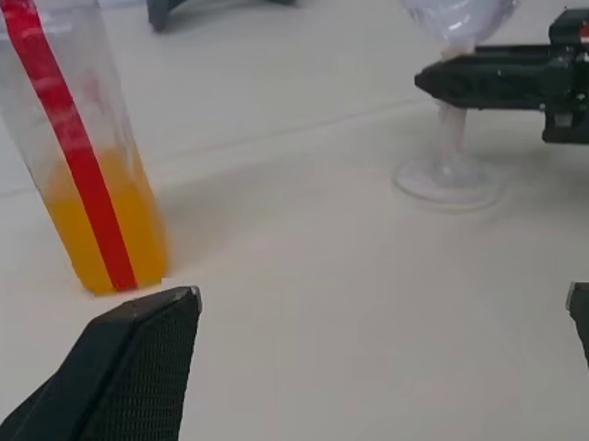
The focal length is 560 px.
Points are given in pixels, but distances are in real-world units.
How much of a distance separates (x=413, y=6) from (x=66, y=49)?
0.506 ft

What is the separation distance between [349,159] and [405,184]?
0.046m

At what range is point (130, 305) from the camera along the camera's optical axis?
0.090 meters

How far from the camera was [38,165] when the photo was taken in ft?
0.779

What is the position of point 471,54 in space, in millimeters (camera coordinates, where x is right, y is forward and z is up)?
(92, 283, 86)

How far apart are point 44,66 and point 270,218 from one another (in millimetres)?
143

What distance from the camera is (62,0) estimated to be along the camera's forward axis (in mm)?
216

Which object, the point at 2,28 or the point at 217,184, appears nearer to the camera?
the point at 2,28

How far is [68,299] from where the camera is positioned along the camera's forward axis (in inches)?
11.13

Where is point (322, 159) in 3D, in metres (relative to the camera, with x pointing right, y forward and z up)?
(0.019, 0.366, 0.040)

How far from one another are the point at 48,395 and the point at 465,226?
26.5 cm

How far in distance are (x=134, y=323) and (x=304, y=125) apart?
0.338 meters

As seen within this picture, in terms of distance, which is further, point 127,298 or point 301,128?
point 301,128

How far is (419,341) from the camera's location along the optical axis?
23.9 cm

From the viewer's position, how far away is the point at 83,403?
0.063 meters

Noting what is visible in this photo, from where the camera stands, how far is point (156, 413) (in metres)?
0.079

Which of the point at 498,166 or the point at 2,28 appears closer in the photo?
the point at 2,28

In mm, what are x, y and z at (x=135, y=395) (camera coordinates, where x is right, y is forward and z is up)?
(-20, 72, -23)

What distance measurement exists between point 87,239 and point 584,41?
24.3 centimetres

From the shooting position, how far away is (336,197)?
331mm

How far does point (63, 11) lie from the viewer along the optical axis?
215mm
